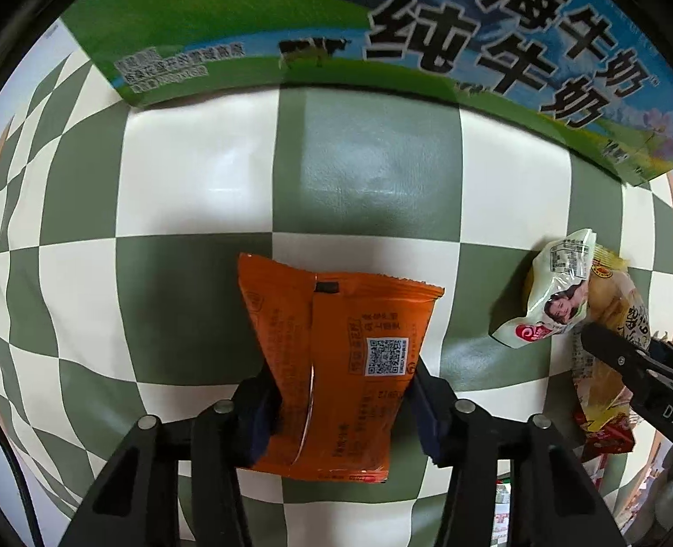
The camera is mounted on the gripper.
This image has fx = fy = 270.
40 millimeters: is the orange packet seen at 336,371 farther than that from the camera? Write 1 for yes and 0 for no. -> 1
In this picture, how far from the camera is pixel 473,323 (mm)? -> 113 millimeters
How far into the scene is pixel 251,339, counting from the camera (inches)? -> 4.3 inches
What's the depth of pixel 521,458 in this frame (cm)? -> 5.3 centimeters
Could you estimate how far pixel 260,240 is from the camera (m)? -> 0.103 meters
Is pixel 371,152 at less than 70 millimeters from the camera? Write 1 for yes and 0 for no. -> 0
